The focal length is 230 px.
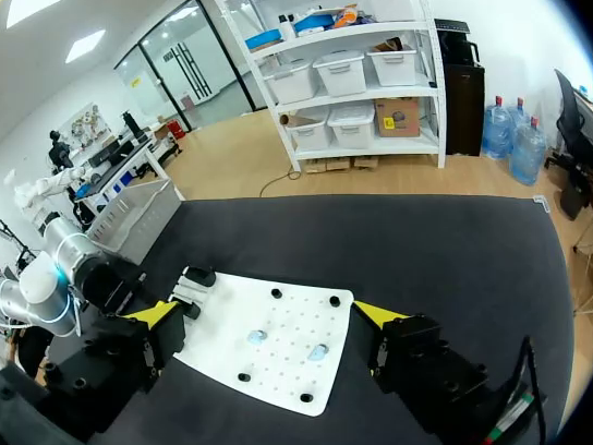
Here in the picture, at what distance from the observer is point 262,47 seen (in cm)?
114.4

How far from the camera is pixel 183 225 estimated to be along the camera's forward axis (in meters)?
0.50

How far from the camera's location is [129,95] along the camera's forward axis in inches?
134.79

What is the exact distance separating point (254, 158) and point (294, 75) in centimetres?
119.7

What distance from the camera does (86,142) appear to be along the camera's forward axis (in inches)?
109.54

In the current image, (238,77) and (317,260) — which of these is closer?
(317,260)

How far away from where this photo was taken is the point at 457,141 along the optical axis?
1.37 metres

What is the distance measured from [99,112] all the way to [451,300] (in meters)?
5.37

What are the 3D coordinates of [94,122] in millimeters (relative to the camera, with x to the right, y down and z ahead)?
(-3821, -1983, 2835)

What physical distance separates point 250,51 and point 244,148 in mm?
1467

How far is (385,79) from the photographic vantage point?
114.5 centimetres

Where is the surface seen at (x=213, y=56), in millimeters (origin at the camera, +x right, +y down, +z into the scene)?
(-1266, -2716, 2840)

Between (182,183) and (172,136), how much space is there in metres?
1.96

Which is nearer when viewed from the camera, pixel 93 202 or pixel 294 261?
pixel 294 261

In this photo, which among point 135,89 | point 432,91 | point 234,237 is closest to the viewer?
point 234,237

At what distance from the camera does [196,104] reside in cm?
366.8

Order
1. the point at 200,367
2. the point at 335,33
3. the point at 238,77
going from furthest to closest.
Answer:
the point at 238,77
the point at 335,33
the point at 200,367

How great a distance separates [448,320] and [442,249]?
3.94 inches

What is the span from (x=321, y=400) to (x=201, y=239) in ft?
1.22

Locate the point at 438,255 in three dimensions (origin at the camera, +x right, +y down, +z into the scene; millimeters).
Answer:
(192, 43, 265)

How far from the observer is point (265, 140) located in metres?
2.56

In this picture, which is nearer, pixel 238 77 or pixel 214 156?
pixel 214 156

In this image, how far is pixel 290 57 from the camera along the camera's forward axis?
1.53 meters
